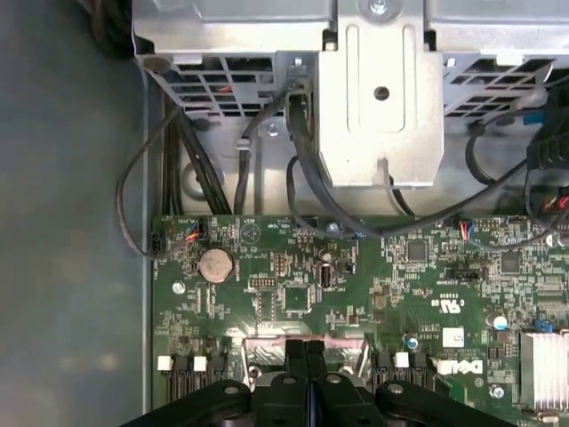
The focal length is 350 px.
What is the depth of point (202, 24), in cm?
13.8
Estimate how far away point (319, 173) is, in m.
0.15
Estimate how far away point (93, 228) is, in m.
0.15
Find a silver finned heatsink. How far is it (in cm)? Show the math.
Location: (544, 350)
Opposite edges: (544, 334), (544, 409)
Span in pixels = 409 − 334 = 75 px
Real span ≈ 4.6 cm
Distance = focal length × real span / span in pixels = 350 × 4.6 / 75 = 21.5 cm
